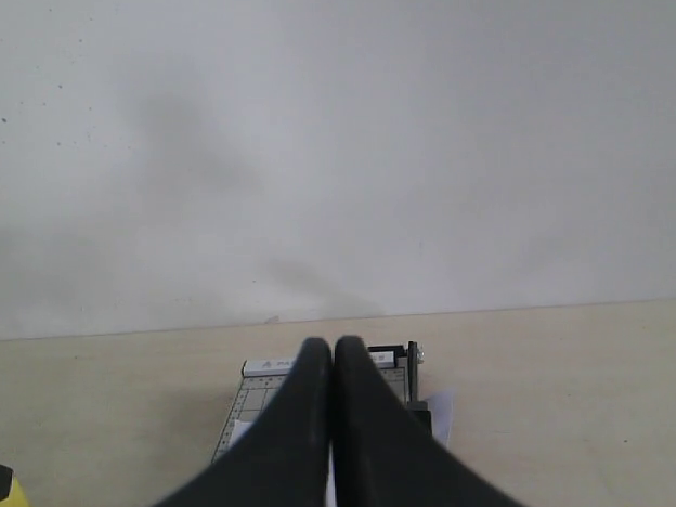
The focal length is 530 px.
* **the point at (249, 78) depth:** 59.0 cm
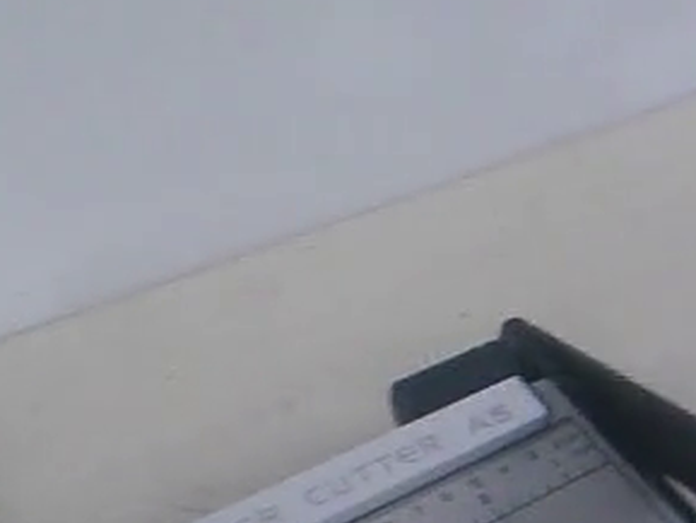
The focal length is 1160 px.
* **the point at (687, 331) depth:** 43.4 cm
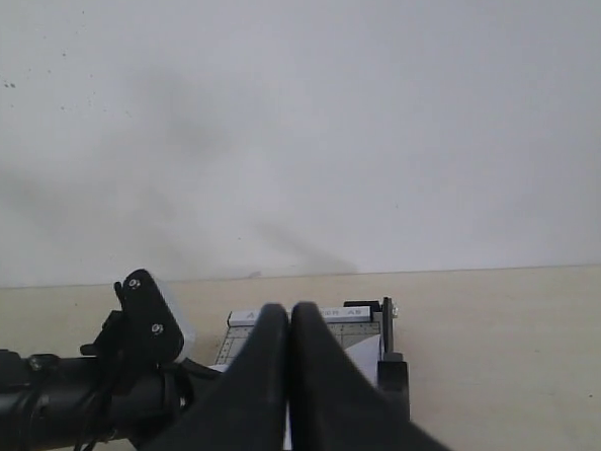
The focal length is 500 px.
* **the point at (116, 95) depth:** 64.1 cm
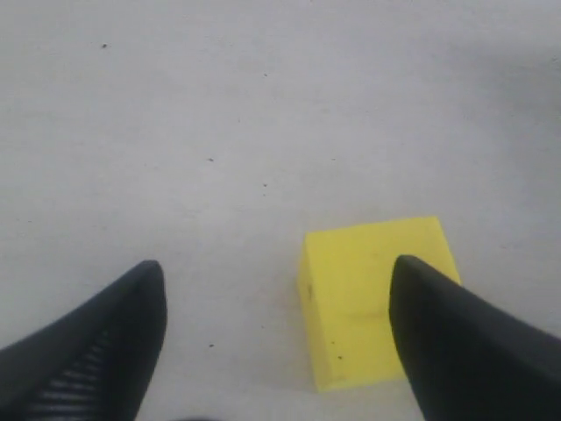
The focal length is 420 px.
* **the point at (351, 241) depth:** 19.0 cm
